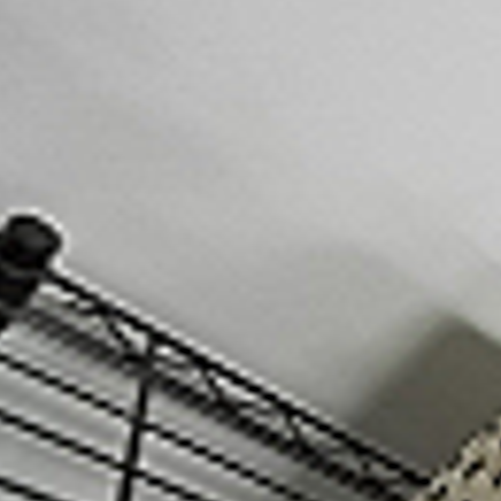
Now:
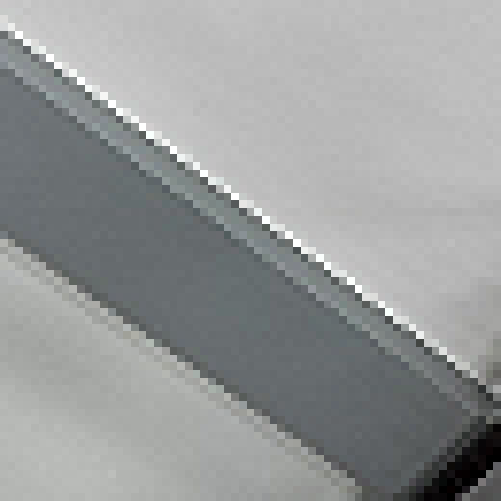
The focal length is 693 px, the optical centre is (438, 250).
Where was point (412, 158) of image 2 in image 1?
out of view
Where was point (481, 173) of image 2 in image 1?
out of view
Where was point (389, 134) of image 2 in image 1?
out of view
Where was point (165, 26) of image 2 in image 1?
out of view
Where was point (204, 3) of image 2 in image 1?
out of view
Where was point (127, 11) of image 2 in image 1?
out of view
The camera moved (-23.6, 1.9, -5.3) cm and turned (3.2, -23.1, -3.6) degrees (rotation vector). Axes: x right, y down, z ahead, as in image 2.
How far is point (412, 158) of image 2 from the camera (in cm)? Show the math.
In image 1: out of view, so can't triangulate
Depth ≈ 48.4 cm
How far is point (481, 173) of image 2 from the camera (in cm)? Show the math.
In image 1: out of view, so can't triangulate
Depth ≈ 48.6 cm
